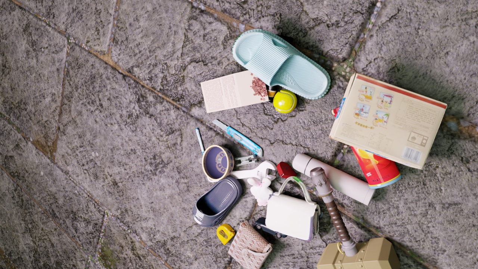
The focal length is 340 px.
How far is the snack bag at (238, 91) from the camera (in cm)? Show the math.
Edge pixels: (203, 97), (265, 84)
True span across the line of sight ≈ 18.8 cm
Apparent span = sqrt((265 - 203)^2 + (97 - 84)^2) = 63 px
Distance from the camera = focal length * true span / apparent span = 340 * 18.8 / 63 = 101.5 cm
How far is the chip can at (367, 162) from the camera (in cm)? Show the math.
Edge pixels: (337, 156), (399, 180)
True span across the line of sight ≈ 16.2 cm
Apparent span = sqrt((399 - 337)^2 + (180 - 156)^2) = 66 px
Distance from the camera = focal length * true span / apparent span = 340 * 16.2 / 66 = 83.5 cm
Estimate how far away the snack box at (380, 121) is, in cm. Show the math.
Edge pixels: (340, 104), (435, 137)
True span across the line of sight ≈ 22.5 cm
Apparent span = sqrt((435 - 340)^2 + (137 - 104)^2) = 101 px
Distance from the camera = focal length * true span / apparent span = 340 * 22.5 / 101 = 75.7 cm
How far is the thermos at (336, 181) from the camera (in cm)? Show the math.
Edge pixels: (293, 158), (372, 197)
True span across the line of sight ≈ 23.7 cm
Apparent span = sqrt((372 - 293)^2 + (197 - 158)^2) = 88 px
Distance from the camera = focal length * true span / apparent span = 340 * 23.7 / 88 = 91.6 cm
